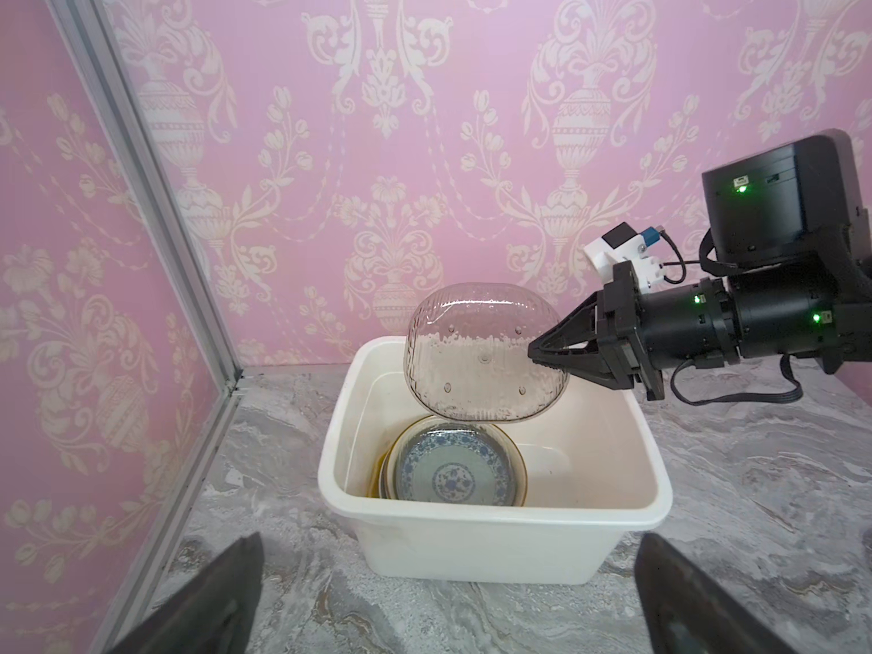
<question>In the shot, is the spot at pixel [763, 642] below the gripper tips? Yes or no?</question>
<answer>Yes</answer>
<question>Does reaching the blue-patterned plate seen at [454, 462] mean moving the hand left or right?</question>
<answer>Right</answer>
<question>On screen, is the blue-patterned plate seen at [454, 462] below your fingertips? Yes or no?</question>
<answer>No</answer>
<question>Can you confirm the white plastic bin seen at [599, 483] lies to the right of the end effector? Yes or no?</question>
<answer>Yes</answer>
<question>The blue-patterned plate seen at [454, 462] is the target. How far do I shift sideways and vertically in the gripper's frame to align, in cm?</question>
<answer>Right: 1.3 centimetres, down: 28.3 centimetres</answer>
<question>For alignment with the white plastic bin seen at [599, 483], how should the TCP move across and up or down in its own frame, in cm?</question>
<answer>Right: 19.3 centimetres, down: 28.1 centimetres</answer>
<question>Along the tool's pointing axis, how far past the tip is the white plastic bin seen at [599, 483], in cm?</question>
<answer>Approximately 28.9 centimetres</answer>
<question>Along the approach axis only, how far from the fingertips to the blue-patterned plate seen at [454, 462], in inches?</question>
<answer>Approximately 12.9 inches</answer>
